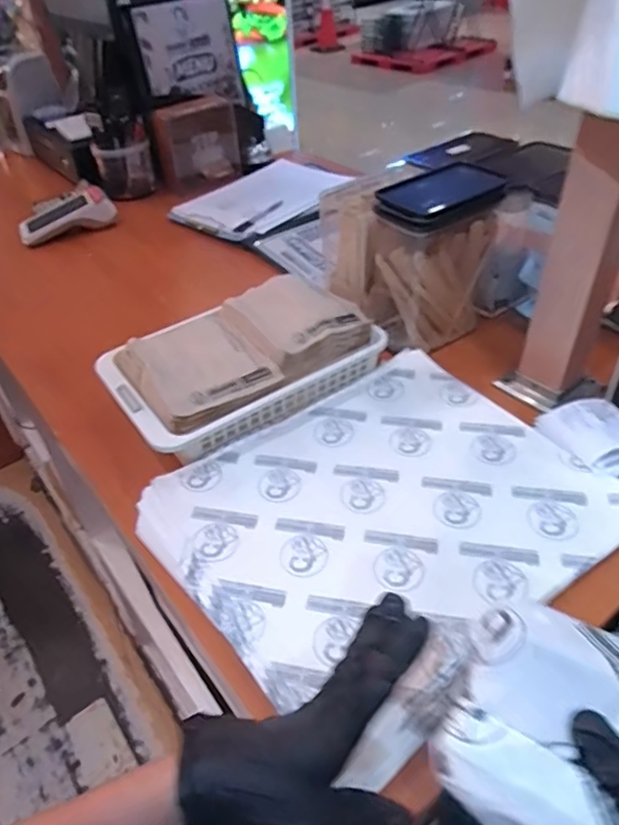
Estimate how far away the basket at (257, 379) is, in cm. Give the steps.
Opposite edges: (126, 417), (359, 309)
Physical span ≈ 29.5 cm
Span in the image = √((359 - 126)² + (417 - 309)²) = 257 px
Focal length ≈ 580 px
Distance = focal length × physical span / span in the image = 580 × 29.5 / 257 = 66.6 cm
